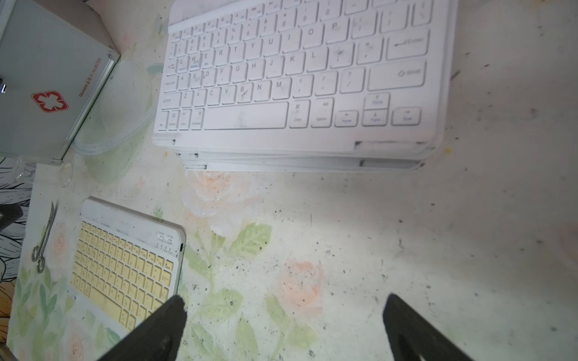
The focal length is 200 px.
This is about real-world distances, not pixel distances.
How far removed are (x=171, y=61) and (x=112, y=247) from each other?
0.261m

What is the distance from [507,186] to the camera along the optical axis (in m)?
0.127

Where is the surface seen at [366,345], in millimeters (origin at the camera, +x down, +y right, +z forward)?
(110, 62, 152)

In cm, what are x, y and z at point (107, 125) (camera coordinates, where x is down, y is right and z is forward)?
(-10.0, -29.8, 34.1)

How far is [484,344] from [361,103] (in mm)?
160

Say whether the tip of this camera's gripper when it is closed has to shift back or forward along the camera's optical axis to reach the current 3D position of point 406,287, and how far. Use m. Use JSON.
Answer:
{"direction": "forward", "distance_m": 0.049}

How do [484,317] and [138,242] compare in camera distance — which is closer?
[484,317]

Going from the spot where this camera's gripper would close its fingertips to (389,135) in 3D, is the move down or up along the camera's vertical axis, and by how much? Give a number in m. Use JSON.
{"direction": "up", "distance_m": 0.081}

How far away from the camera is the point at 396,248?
14.9cm

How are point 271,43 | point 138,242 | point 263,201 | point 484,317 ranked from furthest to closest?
1. point 138,242
2. point 263,201
3. point 271,43
4. point 484,317

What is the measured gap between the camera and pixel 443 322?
0.134 meters

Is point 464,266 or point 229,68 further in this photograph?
point 229,68

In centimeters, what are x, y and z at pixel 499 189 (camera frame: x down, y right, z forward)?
(0.1, 13.8, 12.9)

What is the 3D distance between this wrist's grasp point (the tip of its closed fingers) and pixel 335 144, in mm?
94

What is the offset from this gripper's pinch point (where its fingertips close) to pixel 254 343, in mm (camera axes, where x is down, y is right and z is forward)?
(86, -28, 95)

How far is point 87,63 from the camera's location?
1.058 feet

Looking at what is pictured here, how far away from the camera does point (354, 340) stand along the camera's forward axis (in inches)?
6.12

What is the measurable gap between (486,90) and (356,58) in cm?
9.0

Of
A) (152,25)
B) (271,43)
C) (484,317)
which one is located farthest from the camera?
(152,25)

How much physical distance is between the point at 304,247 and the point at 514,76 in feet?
0.596

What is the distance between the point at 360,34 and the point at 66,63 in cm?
42.8

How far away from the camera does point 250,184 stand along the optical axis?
0.210 metres

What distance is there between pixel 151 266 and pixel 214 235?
4.29 inches

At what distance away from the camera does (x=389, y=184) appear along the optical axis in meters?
0.155

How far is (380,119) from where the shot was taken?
0.124m

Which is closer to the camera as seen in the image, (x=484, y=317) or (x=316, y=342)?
(x=484, y=317)

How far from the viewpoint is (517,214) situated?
124 millimetres
